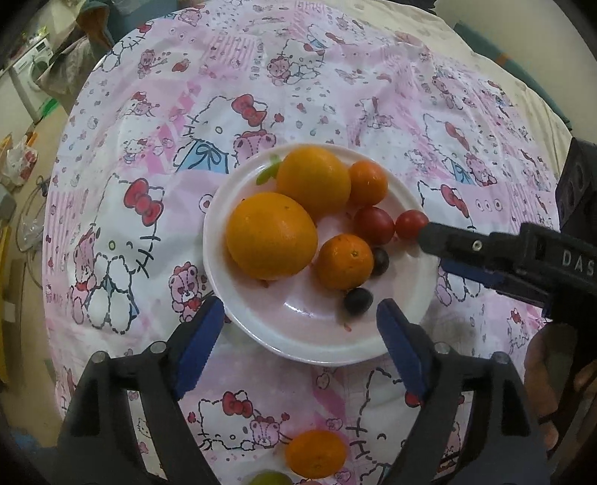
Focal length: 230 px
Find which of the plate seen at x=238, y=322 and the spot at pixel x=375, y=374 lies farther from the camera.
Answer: spot at pixel x=375, y=374
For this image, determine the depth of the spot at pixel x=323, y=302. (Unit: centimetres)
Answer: 17.8
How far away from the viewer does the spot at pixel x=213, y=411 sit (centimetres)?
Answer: 12.6
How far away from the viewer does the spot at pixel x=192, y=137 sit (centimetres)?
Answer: 20.4
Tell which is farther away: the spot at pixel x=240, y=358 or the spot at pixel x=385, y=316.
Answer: spot at pixel x=240, y=358
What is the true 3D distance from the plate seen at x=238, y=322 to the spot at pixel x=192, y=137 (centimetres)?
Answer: 18.7
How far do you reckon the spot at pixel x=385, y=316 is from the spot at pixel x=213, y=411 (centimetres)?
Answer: 13.7
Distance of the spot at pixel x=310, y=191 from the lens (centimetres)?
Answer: 16.9
